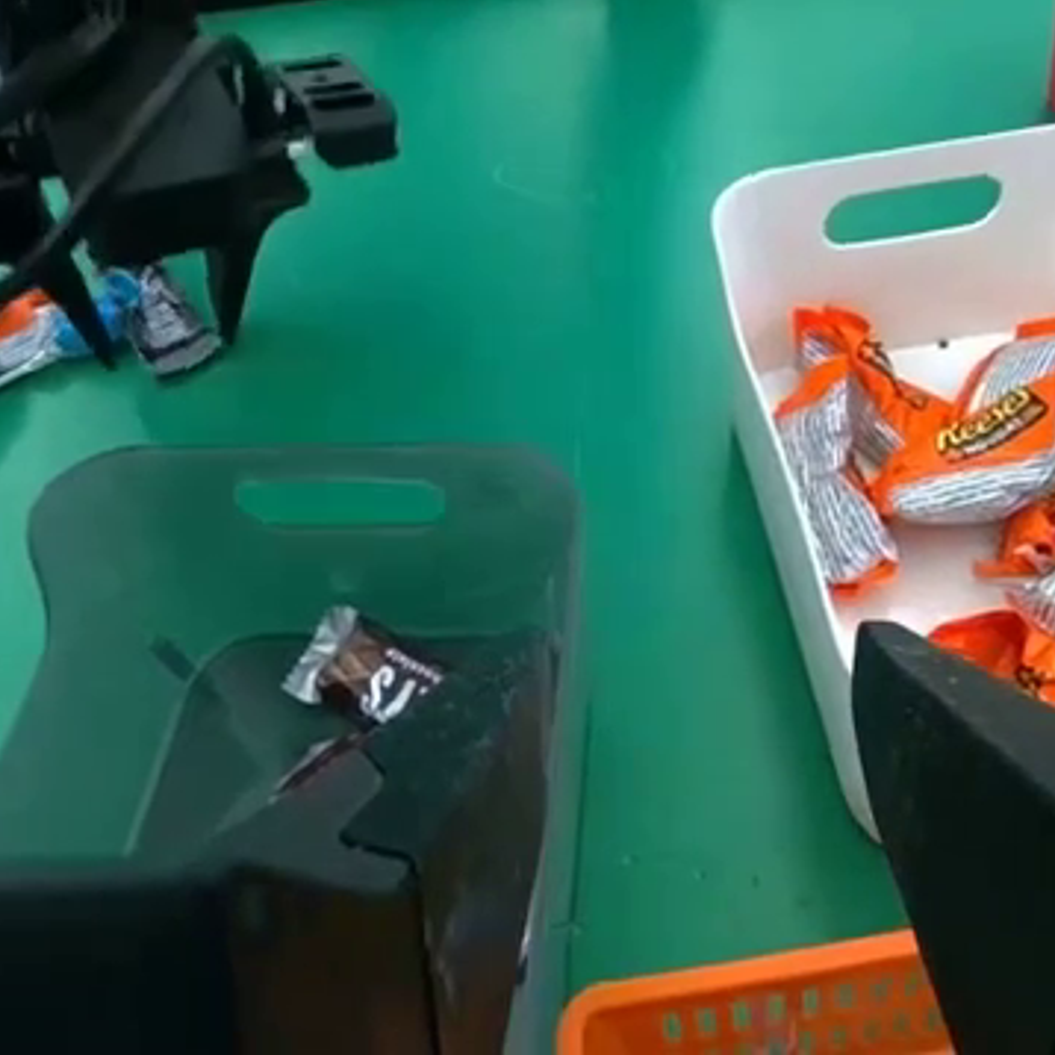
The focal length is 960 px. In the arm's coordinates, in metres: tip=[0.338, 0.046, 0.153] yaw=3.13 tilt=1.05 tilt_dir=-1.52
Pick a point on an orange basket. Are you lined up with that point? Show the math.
Orange basket: pixel (835, 997)
Where the gripper would land, going straight down: (718, 1005)
Offset right in the image ≈ 0.023 m
Offset up in the image ≈ -0.009 m
Image right, in the arm's axes = (cos(yaw), sin(yaw)) = (cos(3.13), sin(3.13)) = (-1.000, 0.012)
Image up, in the arm's axes = (-sin(yaw), cos(yaw)) = (-0.012, -1.000)
Move = offset right × image right + offset up × image up = 0.023 × (-1.000, 0.012) + (-0.009) × (-0.012, -1.000) = (-0.023, 0.009) m
New position = tip + move = (0.338, 0.046) + (-0.023, 0.009) = (0.315, 0.055) m
Length of the move = √((-0.023)² + 0.009²) = 0.025 m
Lined up (within 0.02 m)? 0.025 ≥ 0.02, so no
